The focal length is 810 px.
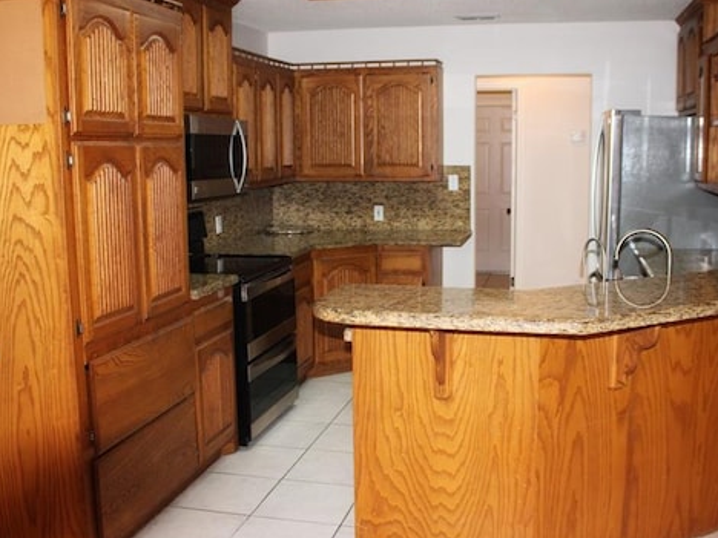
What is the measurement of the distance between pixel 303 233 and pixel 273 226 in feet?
1.29

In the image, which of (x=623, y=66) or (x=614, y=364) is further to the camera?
(x=623, y=66)

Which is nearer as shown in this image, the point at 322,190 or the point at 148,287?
the point at 148,287

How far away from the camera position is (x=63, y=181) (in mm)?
2528

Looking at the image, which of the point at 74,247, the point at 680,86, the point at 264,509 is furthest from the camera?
the point at 680,86

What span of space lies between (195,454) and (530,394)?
164cm

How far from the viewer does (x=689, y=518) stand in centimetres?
293

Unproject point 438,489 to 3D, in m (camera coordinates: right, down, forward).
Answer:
(0.26, 0.73, 2.65)

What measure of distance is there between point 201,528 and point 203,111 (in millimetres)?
2016

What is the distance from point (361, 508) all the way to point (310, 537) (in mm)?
472

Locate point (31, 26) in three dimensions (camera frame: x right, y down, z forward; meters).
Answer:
(-0.99, -0.73, 2.46)

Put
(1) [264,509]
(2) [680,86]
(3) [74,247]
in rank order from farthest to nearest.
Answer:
(2) [680,86] > (1) [264,509] > (3) [74,247]

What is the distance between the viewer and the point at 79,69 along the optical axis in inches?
101

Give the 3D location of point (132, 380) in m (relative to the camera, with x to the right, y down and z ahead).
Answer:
(-0.82, 0.41, 2.95)

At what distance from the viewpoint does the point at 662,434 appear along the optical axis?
2794 millimetres

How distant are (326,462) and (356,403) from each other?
49.0 inches

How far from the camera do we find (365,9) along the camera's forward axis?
486cm

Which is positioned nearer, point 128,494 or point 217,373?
point 128,494

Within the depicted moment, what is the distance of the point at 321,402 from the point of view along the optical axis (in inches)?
185

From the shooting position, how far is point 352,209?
5.83 m

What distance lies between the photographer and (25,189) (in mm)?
2551

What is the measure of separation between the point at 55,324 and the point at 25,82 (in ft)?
2.49

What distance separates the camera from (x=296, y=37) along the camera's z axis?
18.9 feet
